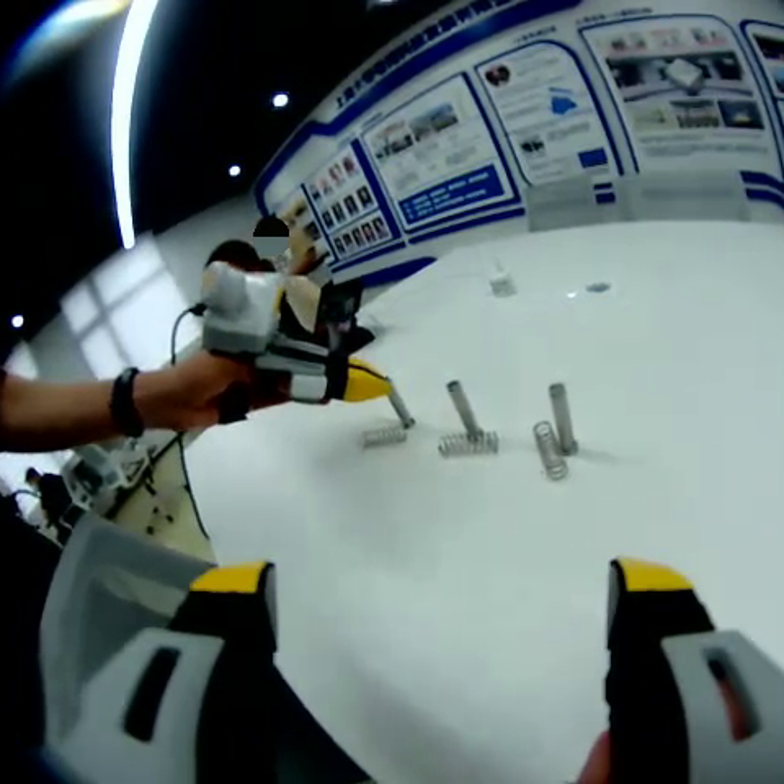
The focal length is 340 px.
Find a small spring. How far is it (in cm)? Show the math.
Position in the image: (458, 445)
Opposite edges: (438, 446), (497, 442)
Size in the image = sqrt((497 - 438)^2 + (446 - 442)^2) = 59 px
True size: about 5.3 cm
Distance from the camera = focal length * true size / size in the image = 340 * 5.3 / 59 = 30.5 cm
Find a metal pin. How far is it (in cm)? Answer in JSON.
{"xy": [559, 399], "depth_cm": 22.2}
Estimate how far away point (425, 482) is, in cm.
28.1
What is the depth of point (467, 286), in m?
0.72
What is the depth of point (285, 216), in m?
3.58
